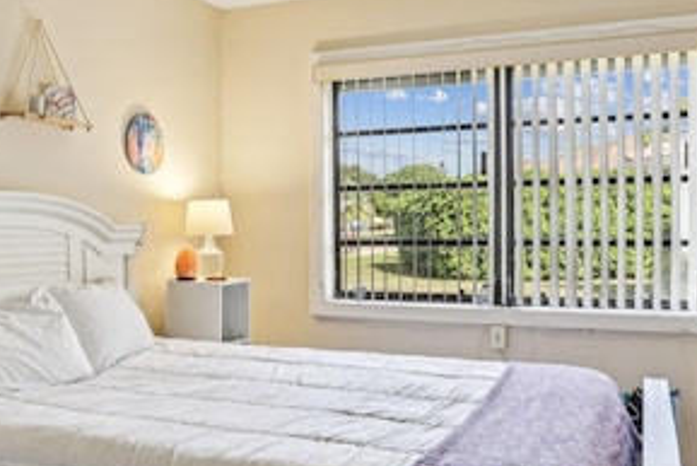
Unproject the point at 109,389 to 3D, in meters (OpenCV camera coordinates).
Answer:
(-0.83, 0.54, 2.70)

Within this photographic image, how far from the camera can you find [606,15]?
13.5 ft

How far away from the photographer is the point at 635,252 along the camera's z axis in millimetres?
4124

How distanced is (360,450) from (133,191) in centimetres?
243

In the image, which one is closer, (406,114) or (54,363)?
(54,363)

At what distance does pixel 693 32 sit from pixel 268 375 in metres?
2.60

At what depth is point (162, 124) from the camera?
4.28m

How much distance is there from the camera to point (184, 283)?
4.15 m

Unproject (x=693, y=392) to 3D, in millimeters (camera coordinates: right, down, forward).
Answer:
(1618, 754, 4010)

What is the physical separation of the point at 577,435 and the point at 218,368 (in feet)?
4.62

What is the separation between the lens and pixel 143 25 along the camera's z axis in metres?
4.11

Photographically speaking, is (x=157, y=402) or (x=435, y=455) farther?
(x=157, y=402)

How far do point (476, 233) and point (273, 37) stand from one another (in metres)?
1.66

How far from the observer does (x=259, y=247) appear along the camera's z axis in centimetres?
480

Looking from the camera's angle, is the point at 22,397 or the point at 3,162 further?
the point at 3,162

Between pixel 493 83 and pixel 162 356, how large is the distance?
2275 mm

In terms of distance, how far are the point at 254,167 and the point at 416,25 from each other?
124 cm

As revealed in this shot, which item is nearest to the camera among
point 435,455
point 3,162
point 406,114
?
point 435,455

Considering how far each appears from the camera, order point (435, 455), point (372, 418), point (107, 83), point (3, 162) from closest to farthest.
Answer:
point (435, 455), point (372, 418), point (3, 162), point (107, 83)

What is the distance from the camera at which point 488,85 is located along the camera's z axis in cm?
436

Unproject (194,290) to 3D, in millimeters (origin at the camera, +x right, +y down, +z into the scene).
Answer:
(-809, 299, 4111)

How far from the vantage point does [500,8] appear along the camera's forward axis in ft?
14.1

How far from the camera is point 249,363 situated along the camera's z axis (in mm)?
3145
